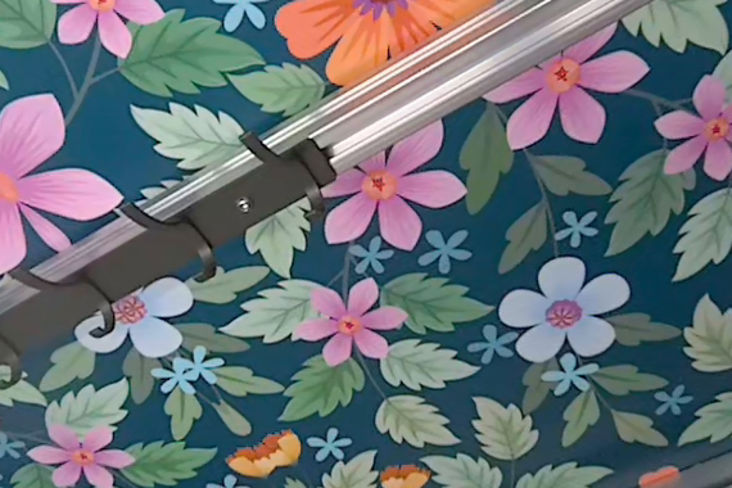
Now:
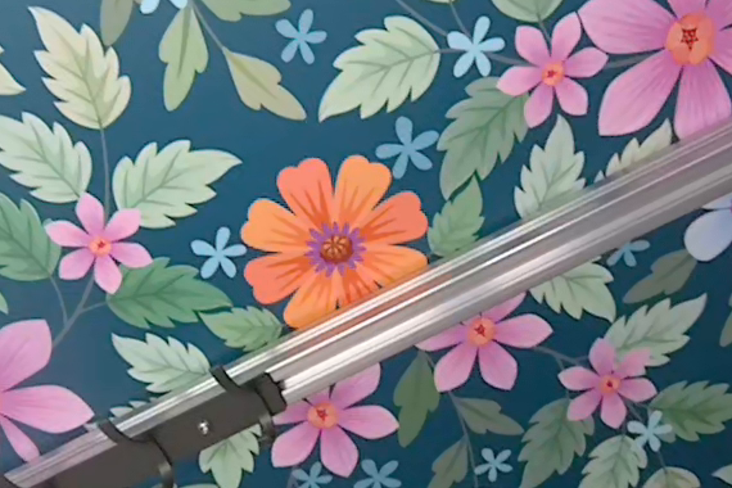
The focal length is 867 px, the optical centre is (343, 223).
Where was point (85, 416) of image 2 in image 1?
[113, 200]
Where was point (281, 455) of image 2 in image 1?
[335, 230]
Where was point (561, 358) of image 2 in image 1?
[659, 102]
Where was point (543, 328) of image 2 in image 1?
[638, 66]
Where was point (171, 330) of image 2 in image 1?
[197, 97]
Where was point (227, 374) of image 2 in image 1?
[265, 144]
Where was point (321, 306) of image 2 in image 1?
[369, 56]
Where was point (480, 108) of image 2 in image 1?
out of view
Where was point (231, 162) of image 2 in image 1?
out of view
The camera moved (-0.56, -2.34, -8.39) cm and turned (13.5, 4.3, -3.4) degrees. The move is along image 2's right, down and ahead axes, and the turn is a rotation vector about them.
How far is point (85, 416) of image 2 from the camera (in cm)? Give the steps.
Match in image 1: (113, 200)
Lens distortion: small, but non-square pixels can throw off triangulation
Depth by eye ≈ 58.9 cm
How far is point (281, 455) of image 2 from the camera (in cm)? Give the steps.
Match in image 1: (335, 230)
Lens distortion: small, but non-square pixels can throw off triangulation
Depth by eye ≈ 61.8 cm
